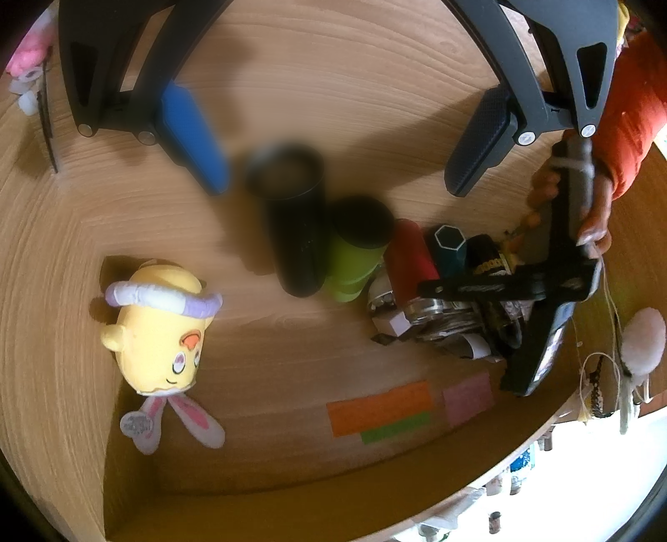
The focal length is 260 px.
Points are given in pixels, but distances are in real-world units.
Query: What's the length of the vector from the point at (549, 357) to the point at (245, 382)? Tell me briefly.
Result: ~41.7 cm
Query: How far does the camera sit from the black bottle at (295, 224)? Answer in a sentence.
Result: I'd say 19.6 cm.
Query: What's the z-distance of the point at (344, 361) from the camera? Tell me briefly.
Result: 44.5 cm or so.
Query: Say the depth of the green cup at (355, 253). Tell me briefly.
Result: Somewhere near 25.7 cm.
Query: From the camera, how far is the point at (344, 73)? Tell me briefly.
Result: Approximately 14.5 cm.
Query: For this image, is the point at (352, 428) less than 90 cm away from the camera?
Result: Yes
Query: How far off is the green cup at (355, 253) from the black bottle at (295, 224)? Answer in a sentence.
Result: I get 8.2 cm.
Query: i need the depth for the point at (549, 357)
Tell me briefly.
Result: Looks like 14.6 cm.
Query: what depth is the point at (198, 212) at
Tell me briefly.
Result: 24.0 cm or so.
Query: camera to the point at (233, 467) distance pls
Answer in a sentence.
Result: I'd say 29.3 cm.
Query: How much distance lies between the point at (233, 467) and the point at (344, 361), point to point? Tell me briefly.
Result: Just about 28.0 cm.
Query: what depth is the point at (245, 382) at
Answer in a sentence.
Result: It's about 37.6 cm away.
